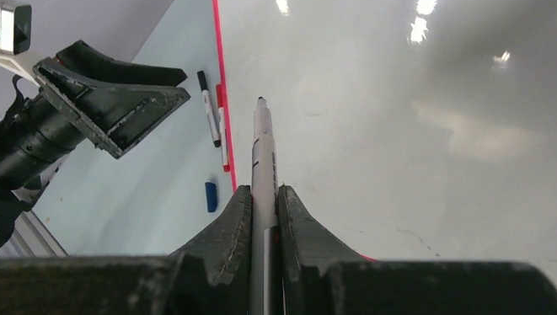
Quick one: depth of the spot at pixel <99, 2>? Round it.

Roughly 25 inches.

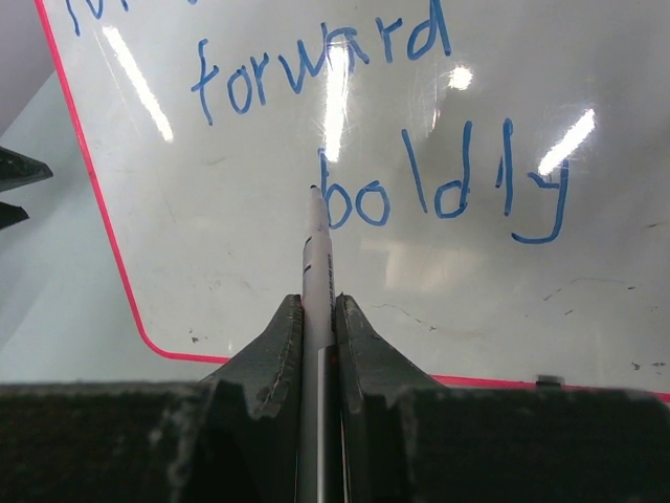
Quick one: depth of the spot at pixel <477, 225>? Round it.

Roughly 10 inches.

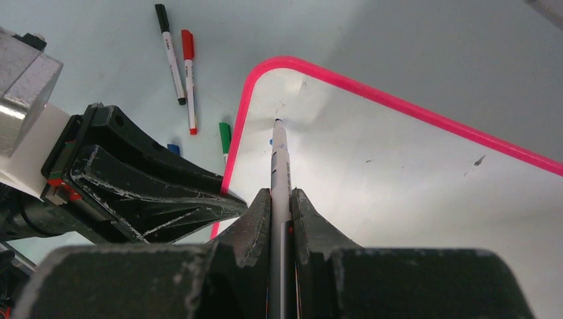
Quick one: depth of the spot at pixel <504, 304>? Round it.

Roughly 1 inch.

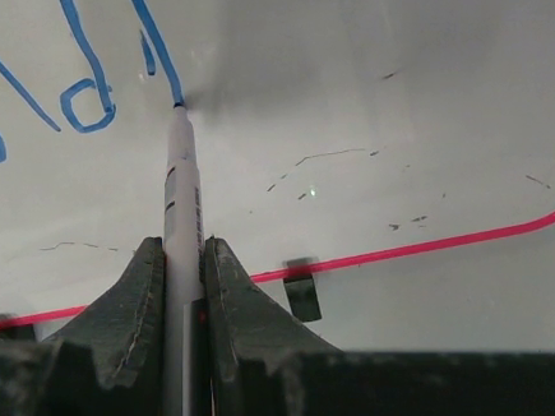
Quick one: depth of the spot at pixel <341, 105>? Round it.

Roughly 7 inches.

